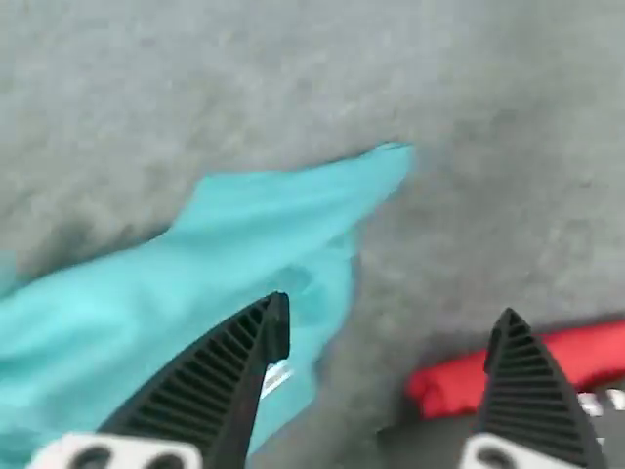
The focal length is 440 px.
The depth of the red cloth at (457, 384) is 215 millimetres.
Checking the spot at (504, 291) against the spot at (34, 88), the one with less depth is the spot at (34, 88).
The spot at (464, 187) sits 236 millimetres from the camera.
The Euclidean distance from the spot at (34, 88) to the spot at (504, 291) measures 257 millimetres.
